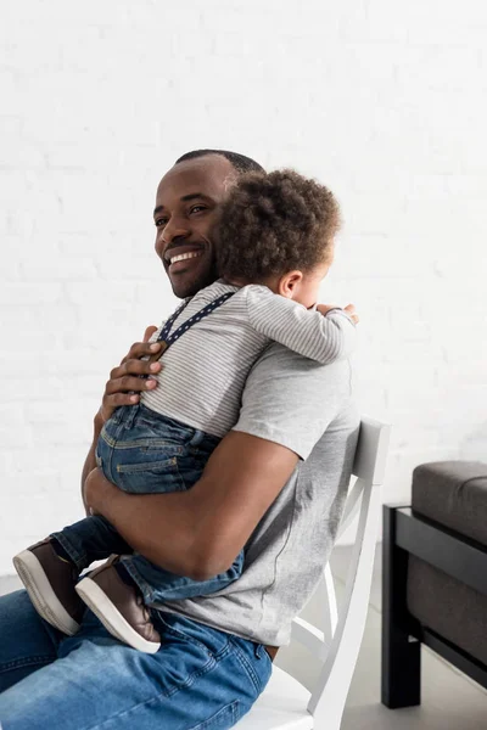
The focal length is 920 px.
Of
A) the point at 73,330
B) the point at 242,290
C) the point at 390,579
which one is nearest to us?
the point at 242,290

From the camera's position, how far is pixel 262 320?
1.14 metres

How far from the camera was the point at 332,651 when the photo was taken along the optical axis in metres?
1.25

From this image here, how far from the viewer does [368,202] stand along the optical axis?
3.42m

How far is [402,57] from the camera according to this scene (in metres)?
3.41

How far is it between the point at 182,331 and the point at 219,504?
10.7 inches

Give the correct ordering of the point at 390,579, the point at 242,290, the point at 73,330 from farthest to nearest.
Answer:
the point at 73,330
the point at 390,579
the point at 242,290

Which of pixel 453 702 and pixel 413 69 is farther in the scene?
pixel 413 69

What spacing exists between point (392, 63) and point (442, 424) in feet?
4.50

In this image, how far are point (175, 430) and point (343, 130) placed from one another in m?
2.42

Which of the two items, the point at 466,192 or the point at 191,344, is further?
the point at 466,192

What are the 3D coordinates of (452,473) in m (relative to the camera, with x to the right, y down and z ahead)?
(0.47, 0.24, 2.07)

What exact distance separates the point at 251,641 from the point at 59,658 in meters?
0.24

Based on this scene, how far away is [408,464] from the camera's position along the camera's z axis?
11.7ft

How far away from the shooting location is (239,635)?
1166 millimetres

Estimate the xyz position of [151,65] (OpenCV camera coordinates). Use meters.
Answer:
(-0.31, -1.02, 3.12)

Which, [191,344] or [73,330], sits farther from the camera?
[73,330]

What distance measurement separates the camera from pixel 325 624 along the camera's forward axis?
1.49 meters

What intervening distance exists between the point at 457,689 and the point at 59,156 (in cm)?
204

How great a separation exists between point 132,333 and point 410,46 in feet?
4.87

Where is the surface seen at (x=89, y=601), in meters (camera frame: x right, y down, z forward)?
(-0.19, 0.29, 1.11)

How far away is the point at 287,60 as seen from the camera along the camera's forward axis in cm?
327

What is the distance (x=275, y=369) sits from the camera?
113 cm
